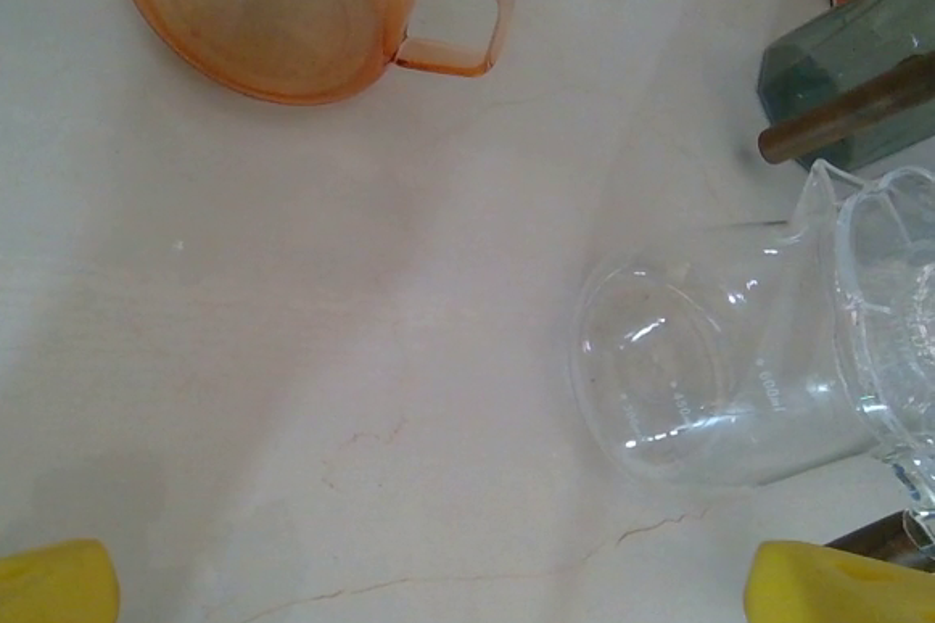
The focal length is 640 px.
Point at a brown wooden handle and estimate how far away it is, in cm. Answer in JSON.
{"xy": [905, 87], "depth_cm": 26.6}
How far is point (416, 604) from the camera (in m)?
0.214
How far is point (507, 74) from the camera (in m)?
0.281
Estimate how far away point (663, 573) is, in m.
0.261
